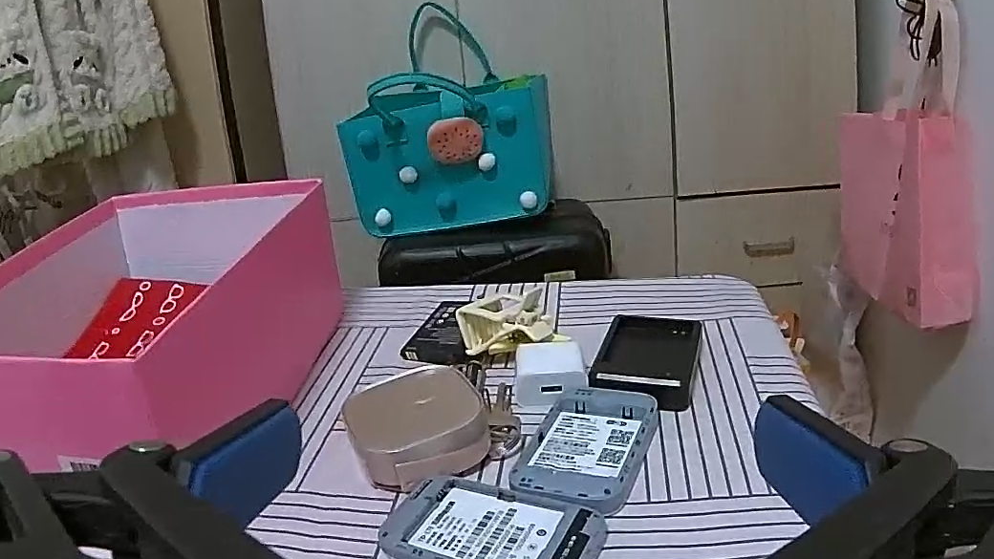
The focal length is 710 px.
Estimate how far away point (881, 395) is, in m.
1.132
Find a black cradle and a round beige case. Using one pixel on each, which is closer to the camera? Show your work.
Black cradle: pixel (651, 357), depth ~ 43.8 cm
Round beige case: pixel (417, 429), depth ~ 35.6 cm
Compare the depths: 35.6 < 43.8
Answer: round beige case
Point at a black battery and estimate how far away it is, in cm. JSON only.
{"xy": [436, 333], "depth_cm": 49.6}
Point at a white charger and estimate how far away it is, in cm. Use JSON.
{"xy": [546, 372], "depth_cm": 42.0}
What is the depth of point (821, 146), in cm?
123.1
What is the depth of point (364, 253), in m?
1.328
